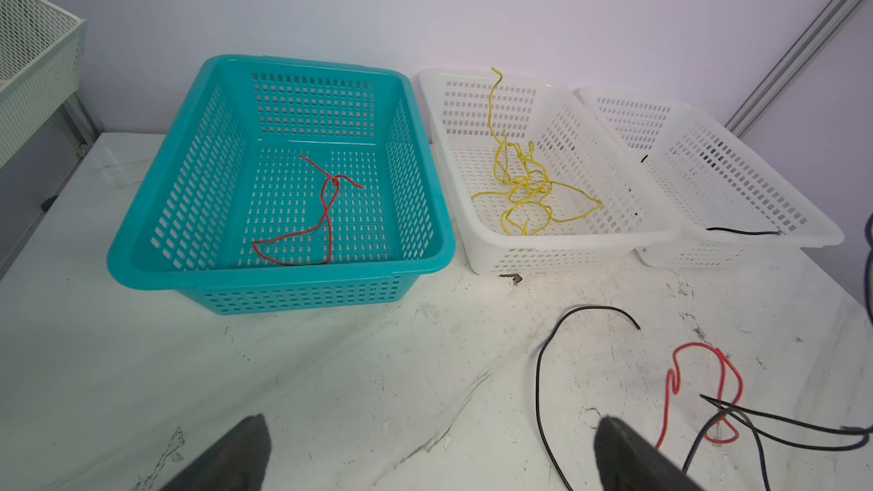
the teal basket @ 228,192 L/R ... left
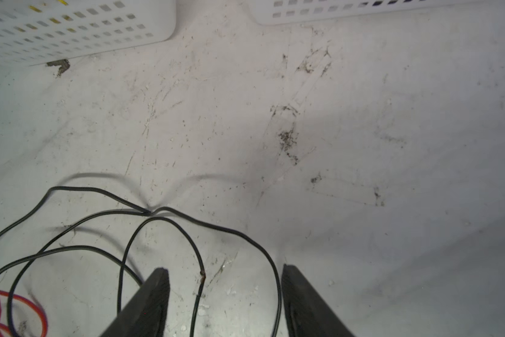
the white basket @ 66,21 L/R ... left
